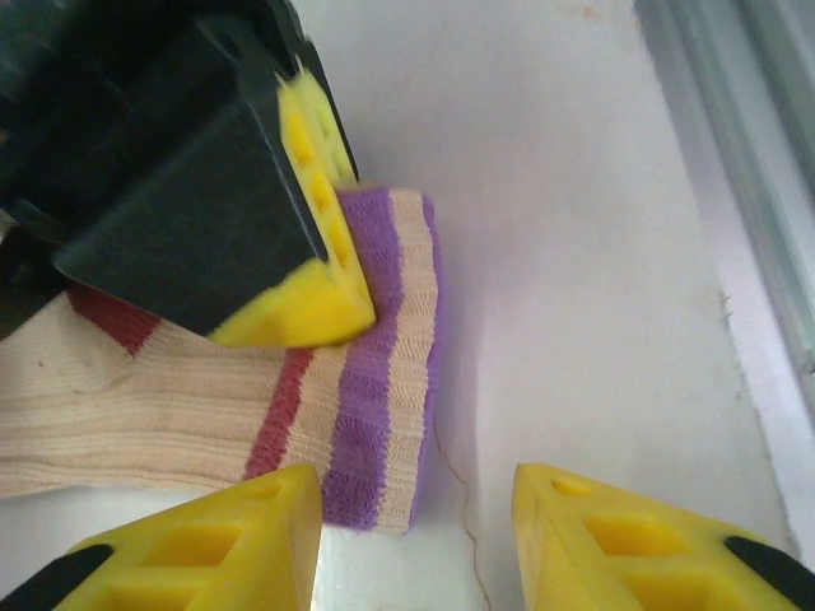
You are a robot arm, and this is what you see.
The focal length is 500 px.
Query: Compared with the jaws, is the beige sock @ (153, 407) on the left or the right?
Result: That's left.
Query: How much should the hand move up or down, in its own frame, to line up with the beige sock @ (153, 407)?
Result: It's 0.9 inches down in the gripper's frame.
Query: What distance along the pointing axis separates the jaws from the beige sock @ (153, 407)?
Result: Still 2.1 inches.
